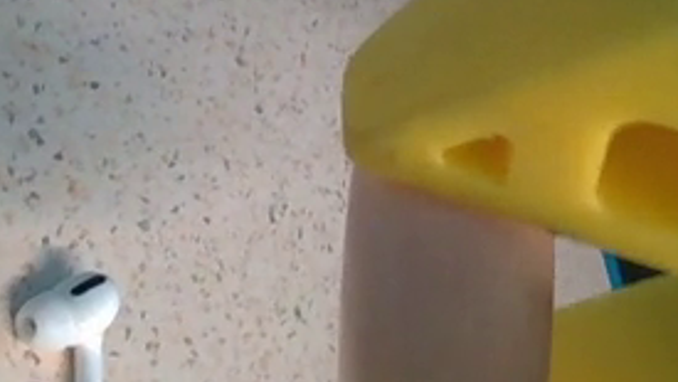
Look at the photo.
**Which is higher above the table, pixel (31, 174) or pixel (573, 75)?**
Pixel (573, 75).

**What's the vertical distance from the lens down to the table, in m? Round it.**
0.17 m.

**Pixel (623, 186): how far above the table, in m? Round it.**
0.15 m.

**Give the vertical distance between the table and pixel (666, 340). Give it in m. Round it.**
0.14 m.

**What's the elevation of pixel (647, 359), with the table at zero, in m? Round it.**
0.13 m.

